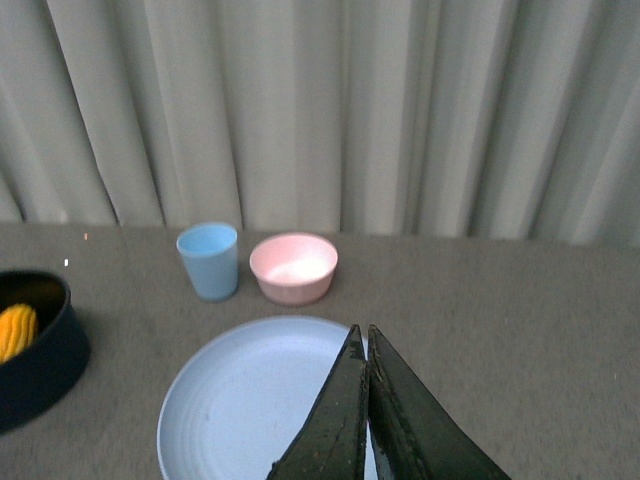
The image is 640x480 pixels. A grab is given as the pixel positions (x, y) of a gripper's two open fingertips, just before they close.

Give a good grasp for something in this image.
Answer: [[183, 279], [246, 257]]

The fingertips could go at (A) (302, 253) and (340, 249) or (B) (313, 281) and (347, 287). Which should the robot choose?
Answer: B

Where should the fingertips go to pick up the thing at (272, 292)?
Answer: [[310, 277], [353, 274]]

